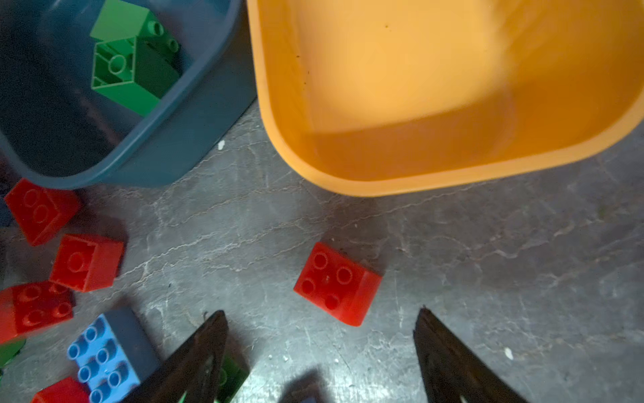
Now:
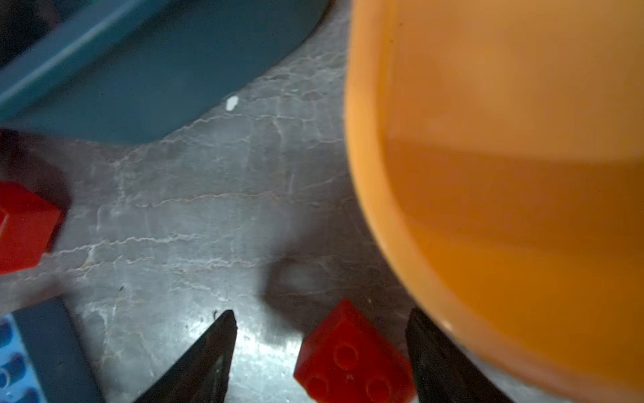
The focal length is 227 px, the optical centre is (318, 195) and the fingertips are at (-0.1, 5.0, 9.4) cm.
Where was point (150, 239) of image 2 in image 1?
[184, 245]
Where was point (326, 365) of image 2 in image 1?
[310, 271]
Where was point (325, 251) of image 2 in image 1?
[297, 216]
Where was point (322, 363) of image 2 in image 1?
[307, 271]
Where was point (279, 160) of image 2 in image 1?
[257, 169]
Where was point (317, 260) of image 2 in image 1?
[294, 224]
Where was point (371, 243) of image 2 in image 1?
[324, 202]
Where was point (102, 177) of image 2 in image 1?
[147, 214]
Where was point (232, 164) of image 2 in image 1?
[228, 181]
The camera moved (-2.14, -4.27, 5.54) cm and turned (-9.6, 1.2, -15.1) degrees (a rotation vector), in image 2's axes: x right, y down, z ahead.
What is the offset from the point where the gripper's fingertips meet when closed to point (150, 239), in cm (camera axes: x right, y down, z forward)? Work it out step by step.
Match in image 1: (184, 245)
Lens distortion: small
Without the rotation = (184, 245) rotated by (9.6, -1.2, 15.1) degrees = (175, 170)
Disparity in y = 170 - 239 = -69 px
Pixels from centre = 170 - 195 = -25 px
Depth = (focal length * move down - pixels from centre * move ahead) / disparity = (227 * (-4.27) - (-25) * 5.54) / (-69) = (-969.29 - (-138.5)) / (-69) = -830.79 / (-69) = 12.0 cm
Right of the camera = (x - centre x) * depth / focal length = (150 - 318) * 12.0 / 227 = -8.9 cm
Down from the camera = (y - centre y) * depth / focal length = (239 - 195) * 12.0 / 227 = 2.3 cm
From the fingertips = (right, down, depth) - fingertips = (-8.9, 2.3, 12.0) - (-0.1, 5.0, 9.4) = (-8.8, -2.7, 2.6) cm
Between the fingers? no
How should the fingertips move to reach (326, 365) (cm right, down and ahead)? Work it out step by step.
Match in image 1: (310, 271)
Lens distortion: small
Without the rotation = (310, 271) rotated by (9.6, -1.2, 15.1) degrees = (292, 226)
Disparity in y = 226 - 365 = -139 px
Pixels from centre = 226 - 195 = 31 px
Depth = (focal length * move down - pixels from centre * move ahead) / disparity = (227 * (-4.27) - 31 * 5.54) / (-139) = (-969.29 - 171.74) / (-139) = -1141.03 / (-139) = 8.2 cm
Right of the camera ~ 0.3 cm
Down from the camera ~ 5.8 cm
From the fingertips = (right, down, depth) - fingertips = (0.3, 5.8, 8.2) - (-0.1, 5.0, 9.4) = (0.4, 0.8, -1.2) cm
Between the fingers? yes
